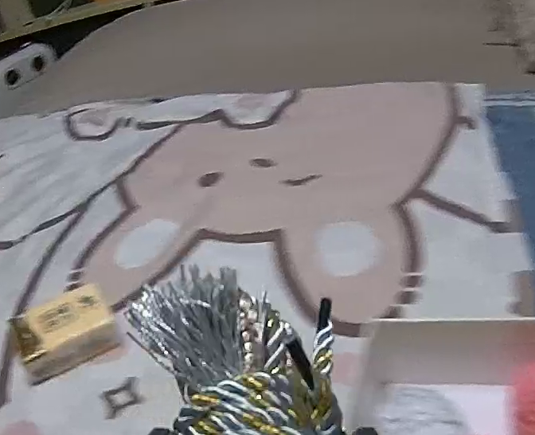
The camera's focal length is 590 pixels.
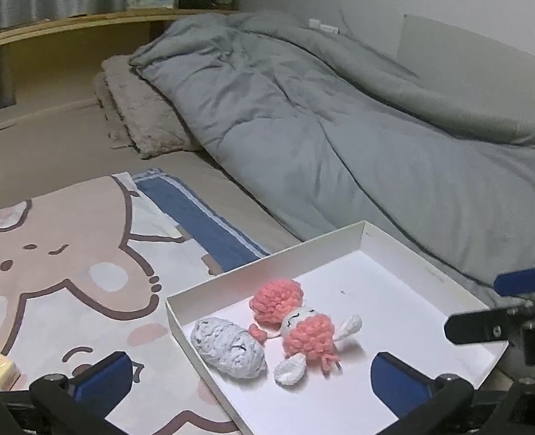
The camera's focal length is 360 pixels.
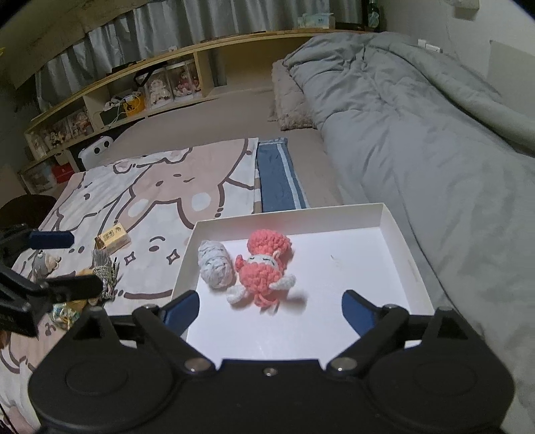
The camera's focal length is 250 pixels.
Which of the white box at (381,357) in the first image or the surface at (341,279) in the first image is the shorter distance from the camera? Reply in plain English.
Weighing the white box at (381,357) in the first image against the surface at (341,279) in the first image for camera distance, the nearer is the white box at (381,357) in the first image.

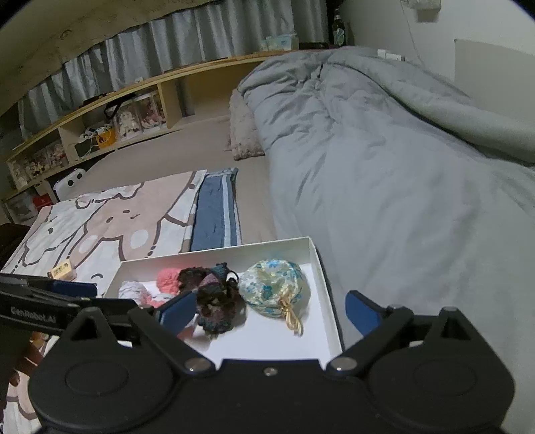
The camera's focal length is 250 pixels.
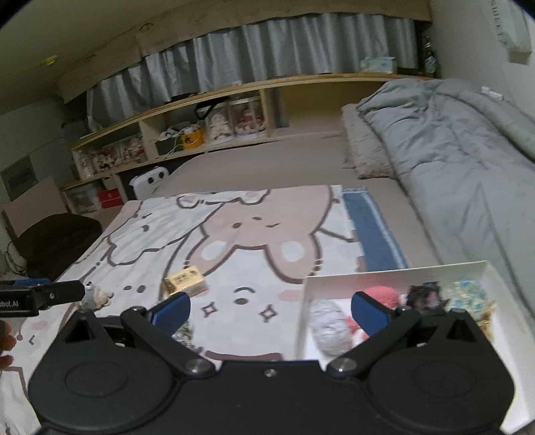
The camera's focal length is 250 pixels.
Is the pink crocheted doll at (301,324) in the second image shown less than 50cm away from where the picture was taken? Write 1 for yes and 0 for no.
1

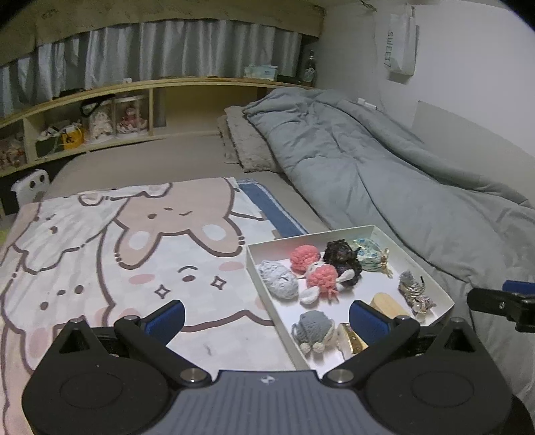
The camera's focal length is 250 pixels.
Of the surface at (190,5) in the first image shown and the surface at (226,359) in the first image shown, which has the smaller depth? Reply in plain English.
Between the surface at (190,5) in the first image shown and the surface at (226,359) in the first image shown, the one closer to the camera is the surface at (226,359) in the first image shown.

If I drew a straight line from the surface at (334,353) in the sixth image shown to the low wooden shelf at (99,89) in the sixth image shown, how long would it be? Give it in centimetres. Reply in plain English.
Straight-line distance, the surface at (334,353) in the sixth image shown to the low wooden shelf at (99,89) in the sixth image shown: 130.3cm.

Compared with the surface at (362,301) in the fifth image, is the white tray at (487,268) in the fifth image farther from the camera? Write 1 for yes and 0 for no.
1

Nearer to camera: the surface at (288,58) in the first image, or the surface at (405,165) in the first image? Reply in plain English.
Looking at the surface at (288,58) in the first image and the surface at (405,165) in the first image, the camera sits closer to the surface at (405,165) in the first image.

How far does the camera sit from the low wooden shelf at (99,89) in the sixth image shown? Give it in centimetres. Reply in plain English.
The camera is separated from the low wooden shelf at (99,89) in the sixth image shown by 78.0cm.

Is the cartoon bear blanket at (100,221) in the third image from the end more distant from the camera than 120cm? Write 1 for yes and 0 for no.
0

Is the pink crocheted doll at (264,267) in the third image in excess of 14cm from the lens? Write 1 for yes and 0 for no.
1

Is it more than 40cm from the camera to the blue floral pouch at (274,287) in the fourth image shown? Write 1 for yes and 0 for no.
0

